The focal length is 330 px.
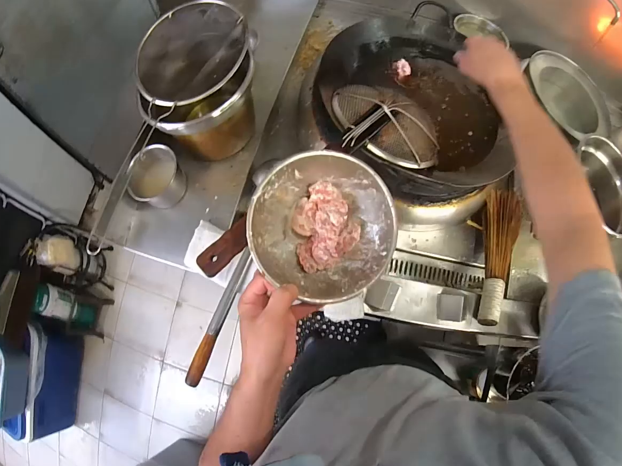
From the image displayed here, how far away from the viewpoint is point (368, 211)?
415mm

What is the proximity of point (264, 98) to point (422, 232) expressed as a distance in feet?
1.579

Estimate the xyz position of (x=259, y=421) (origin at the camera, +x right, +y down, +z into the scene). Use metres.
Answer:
(-0.062, 0.226, 0.342)

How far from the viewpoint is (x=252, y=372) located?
1.068 feet

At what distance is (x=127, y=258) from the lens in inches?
53.71

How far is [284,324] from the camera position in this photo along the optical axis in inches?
13.32

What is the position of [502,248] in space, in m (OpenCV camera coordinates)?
(0.396, 0.038, 0.597)

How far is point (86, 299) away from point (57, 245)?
1.322 ft

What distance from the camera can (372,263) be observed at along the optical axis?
0.400 metres

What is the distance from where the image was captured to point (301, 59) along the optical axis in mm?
807

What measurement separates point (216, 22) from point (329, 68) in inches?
10.10

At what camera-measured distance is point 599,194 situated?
0.540 metres

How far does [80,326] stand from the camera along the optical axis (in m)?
1.202

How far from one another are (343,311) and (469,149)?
39.3 cm

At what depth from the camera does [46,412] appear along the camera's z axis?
0.843m

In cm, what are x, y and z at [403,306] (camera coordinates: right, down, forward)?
(17.7, 14.4, 60.3)

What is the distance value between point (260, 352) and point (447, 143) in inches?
19.78
